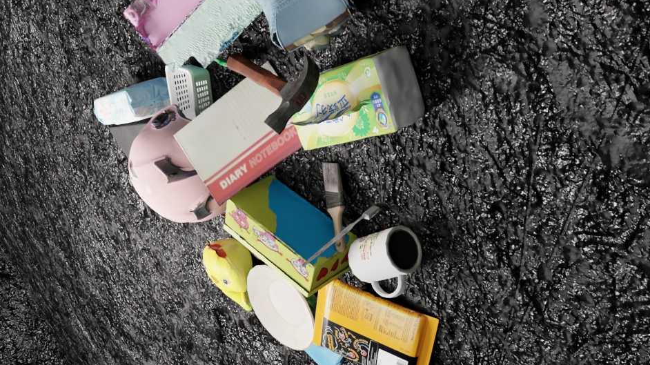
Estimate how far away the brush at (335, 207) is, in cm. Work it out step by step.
Edges: (330, 162), (341, 251)
Actual span across the line of sight: about 14.7 cm
Span in the image = sqrt((341 - 330)^2 + (251 - 162)^2) = 90 px
Focal length: about 630 px
Distance from the camera = focal length * actual span / span in the image = 630 * 14.7 / 90 = 102.9 cm
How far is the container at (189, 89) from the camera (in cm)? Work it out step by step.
Edges: (190, 64), (190, 119)
Actual span across the line of sight: about 10.5 cm
Span in the image = 119 - 64 = 55 px
Distance from the camera = focal length * actual span / span in the image = 630 * 10.5 / 55 = 120.3 cm
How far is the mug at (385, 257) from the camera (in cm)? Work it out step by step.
Edges: (348, 261), (421, 261)
Actual span across the line of sight: about 11.3 cm
Span in the image = 421 - 348 = 73 px
Distance from the camera = focal length * actual span / span in the image = 630 * 11.3 / 73 = 97.5 cm
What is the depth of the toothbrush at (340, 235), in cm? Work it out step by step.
Edges: (305, 264), (377, 205)
Actual span across the line of sight: about 14.2 cm
Span in the image = sqrt((377 - 305)^2 + (264 - 205)^2) = 93 px
Distance from the camera = focal length * actual span / span in the image = 630 * 14.2 / 93 = 96.2 cm
